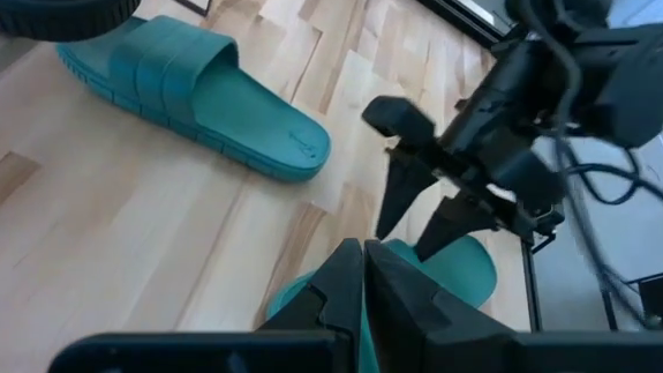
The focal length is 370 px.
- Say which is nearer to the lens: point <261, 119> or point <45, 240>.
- Point <45, 240>.
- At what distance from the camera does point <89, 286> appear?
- Roughly 238 mm.
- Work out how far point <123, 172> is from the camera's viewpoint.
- Roughly 278 mm.
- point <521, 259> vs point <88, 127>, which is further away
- Point <521, 259>.
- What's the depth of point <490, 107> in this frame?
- Roughly 280 mm.
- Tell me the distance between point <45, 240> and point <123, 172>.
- Roughly 68 mm.
